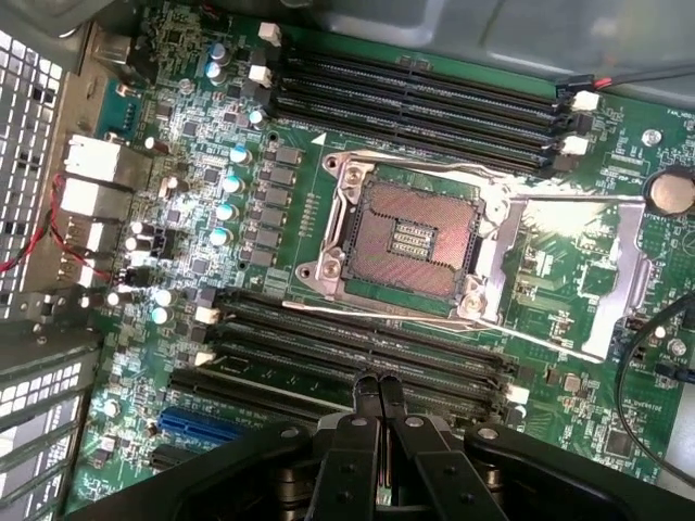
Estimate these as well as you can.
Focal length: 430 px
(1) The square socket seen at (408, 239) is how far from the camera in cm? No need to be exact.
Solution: 21 centimeters
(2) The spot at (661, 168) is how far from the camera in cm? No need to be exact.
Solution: 20 centimeters
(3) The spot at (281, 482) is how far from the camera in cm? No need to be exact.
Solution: 10 centimeters
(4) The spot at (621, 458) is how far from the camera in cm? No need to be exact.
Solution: 20 centimeters
